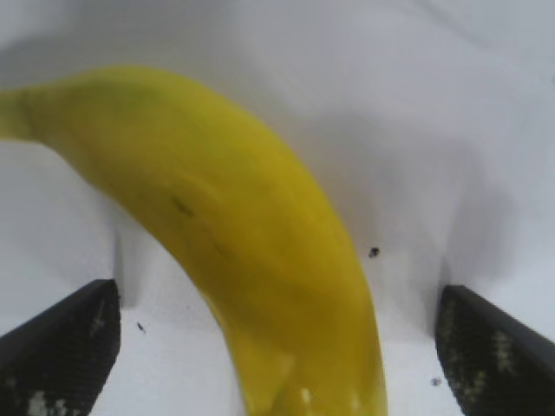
What distance is pixel (404, 214) from the camera at? Answer in cm. Answer in a sentence.
Answer: The camera's distance to pixel (404, 214) comes out to 12.3 centimetres.
Measure pixel (167, 94) to pixel (488, 74), straight line. Answer in cm. Answer in a sentence.
Answer: A straight line from pixel (167, 94) to pixel (488, 74) would be 8.2 centimetres long.
Distance between pixel (227, 192) and pixel (404, 214) please
Answer in cm. Answer in a sentence.
Answer: The vector from pixel (227, 192) to pixel (404, 214) has a length of 5.6 centimetres.
What depth does the camera see pixel (227, 192) at? Answer in cm. Answer in a sentence.
Answer: Looking through the camera, pixel (227, 192) is about 9.0 centimetres away.
How do pixel (323, 152) and pixel (347, 268) compare, which is closer to the camera? Answer in a sentence.
Answer: Of pixel (323, 152) and pixel (347, 268), the camera is closer to pixel (347, 268).
